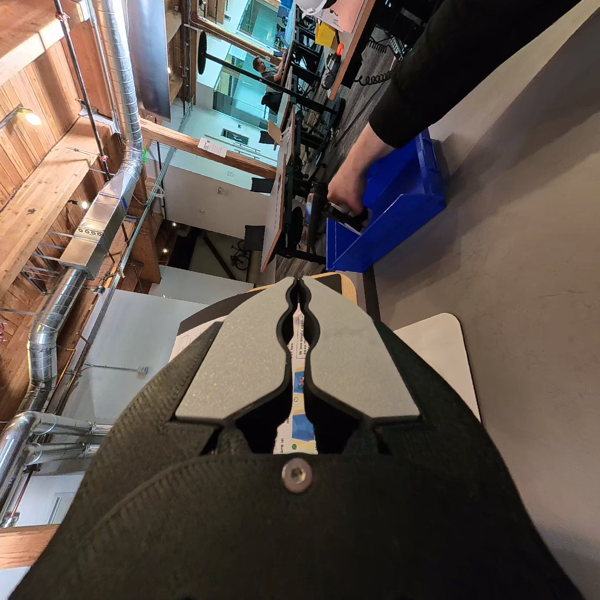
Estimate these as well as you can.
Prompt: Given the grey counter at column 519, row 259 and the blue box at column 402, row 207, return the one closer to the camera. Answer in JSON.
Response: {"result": "grey counter"}

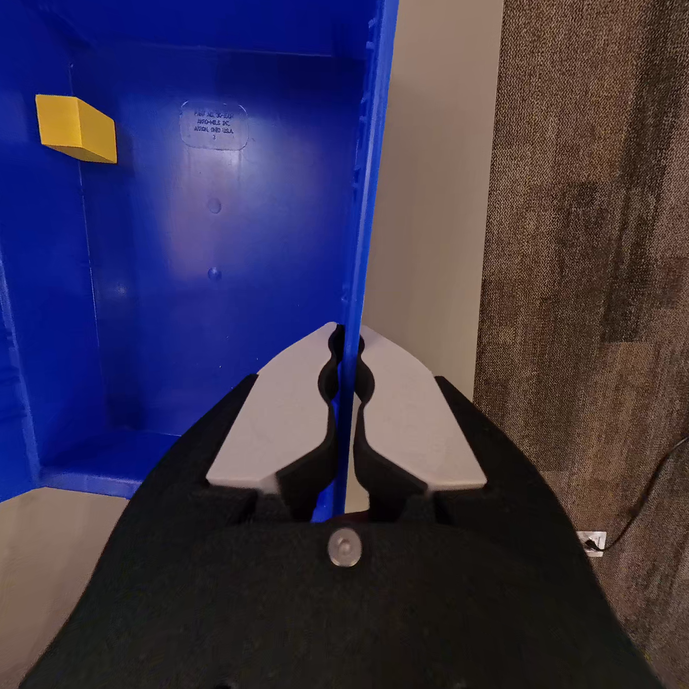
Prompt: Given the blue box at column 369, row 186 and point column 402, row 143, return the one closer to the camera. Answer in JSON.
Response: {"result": "blue box at column 369, row 186"}

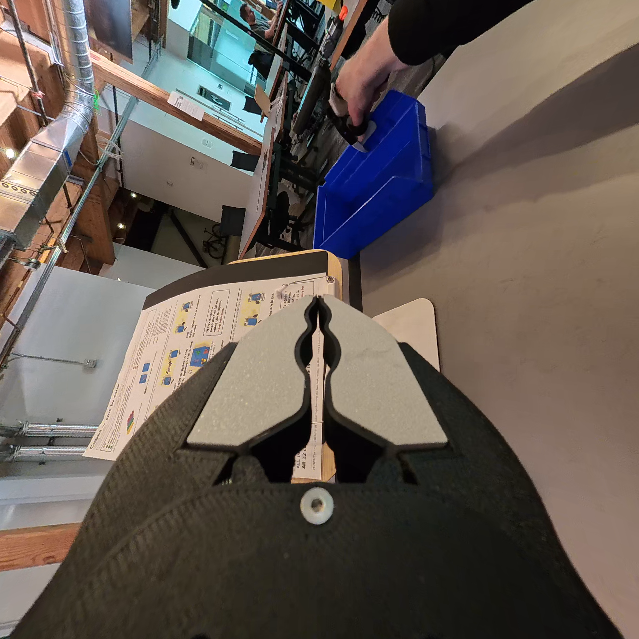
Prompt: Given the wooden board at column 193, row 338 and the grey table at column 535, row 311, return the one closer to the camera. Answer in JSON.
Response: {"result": "grey table"}

